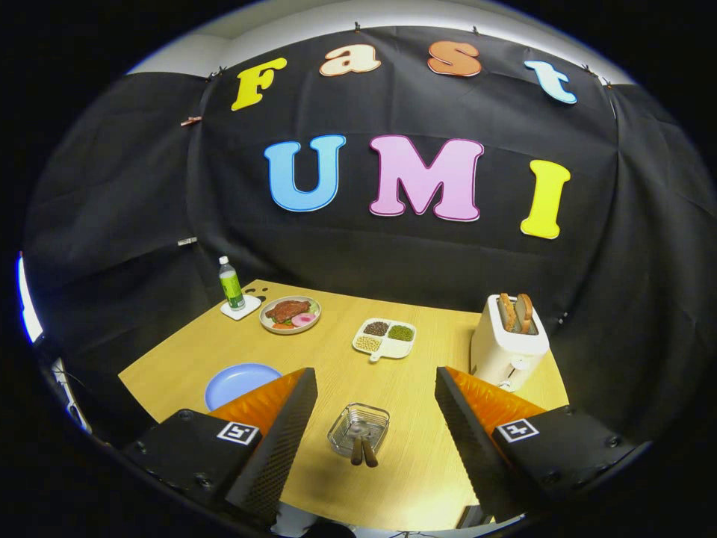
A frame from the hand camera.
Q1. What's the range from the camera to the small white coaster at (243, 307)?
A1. Approximately 31.1 in.

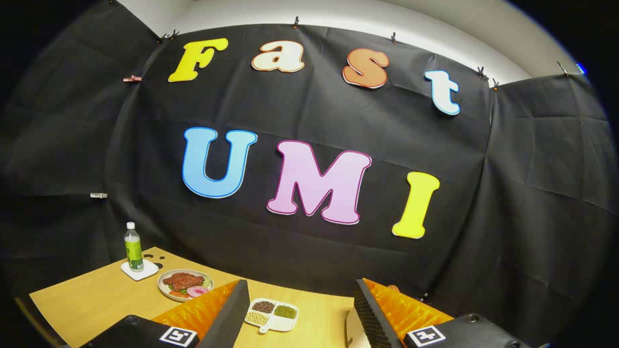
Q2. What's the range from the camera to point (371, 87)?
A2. Approximately 30.7 in.

